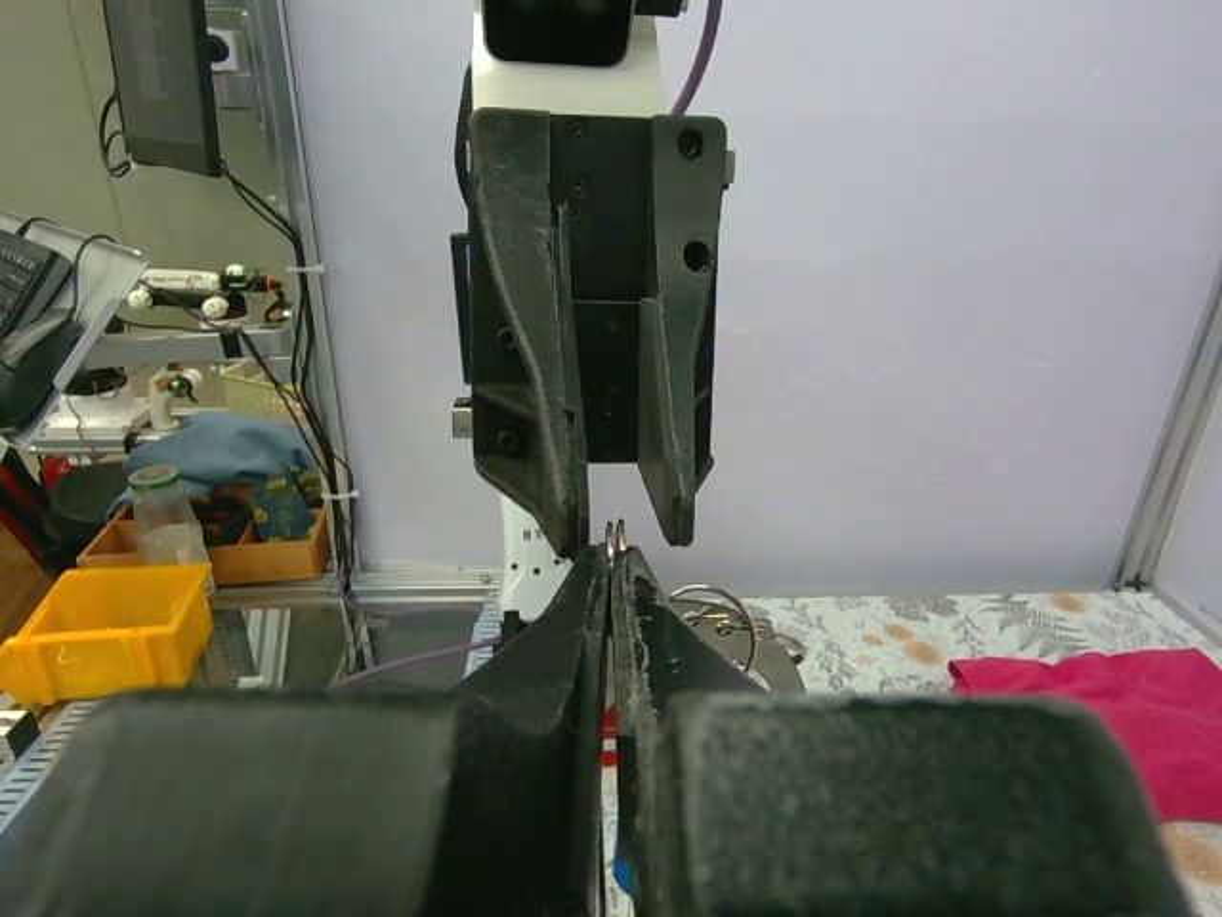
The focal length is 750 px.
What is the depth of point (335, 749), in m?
0.033
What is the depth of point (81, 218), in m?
2.172
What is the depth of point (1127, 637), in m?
0.842
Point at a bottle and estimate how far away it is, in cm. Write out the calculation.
Position in the image: (167, 526)
Edges: (154, 467), (176, 562)
Apparent size = sqrt((176 - 154)^2 + (562 - 467)^2) = 98 px
Physical size ≈ 10.4 cm
Depth = focal length * physical size / apparent size = 750 * 10.4 / 98 = 79.6 cm
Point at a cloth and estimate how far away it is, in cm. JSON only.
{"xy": [1156, 698], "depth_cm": 71.4}
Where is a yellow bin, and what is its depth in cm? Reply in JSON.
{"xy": [107, 640], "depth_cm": 67.5}
